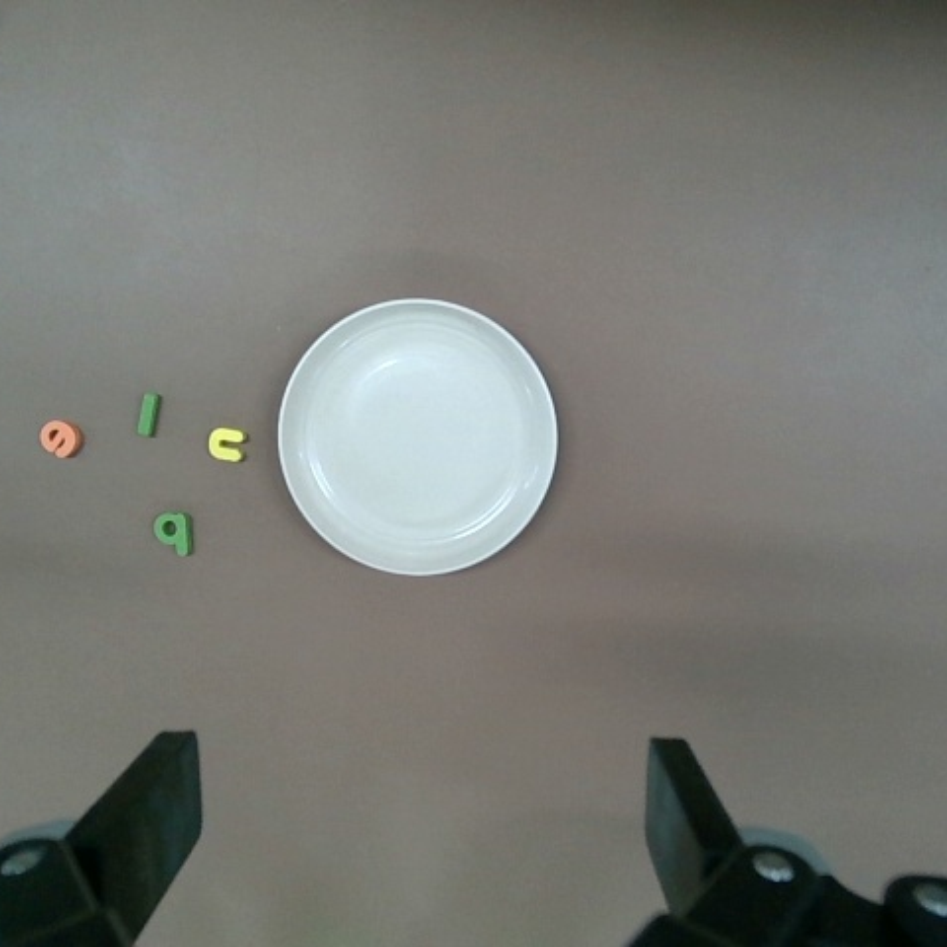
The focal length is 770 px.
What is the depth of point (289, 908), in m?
0.63
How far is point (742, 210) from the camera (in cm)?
54.5
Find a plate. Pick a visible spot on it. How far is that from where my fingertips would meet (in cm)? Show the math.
Where the fingertips would meet: at (430, 754), depth ≈ 16.4 cm
Plate: at (417, 419), depth ≈ 56.0 cm
Ahead = object depth - fingertip depth = 56.0 - 16.4 = 39.6 cm
Right of the fingertips ≈ -3.5 cm
Down from the fingertips ≈ -10.2 cm
Total distance = √(ahead² + right² + down²) = √(39.6² + (-3.5)² + (-10.2)²) = 41.0 cm
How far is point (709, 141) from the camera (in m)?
0.54
